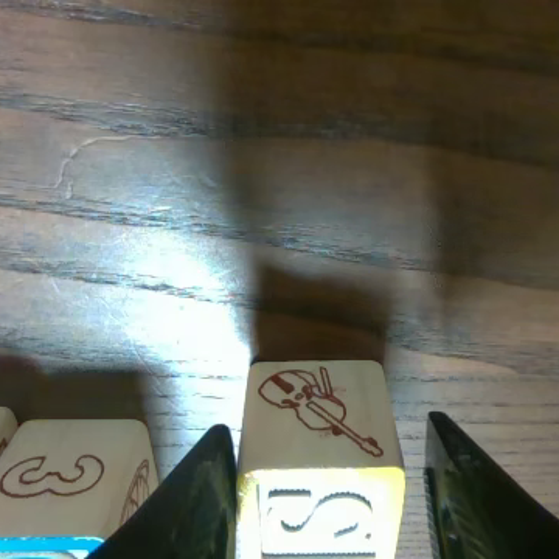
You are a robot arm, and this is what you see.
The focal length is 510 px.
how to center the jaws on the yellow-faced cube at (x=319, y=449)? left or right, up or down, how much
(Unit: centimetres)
Right by 0.1 cm; up by 0.6 cm
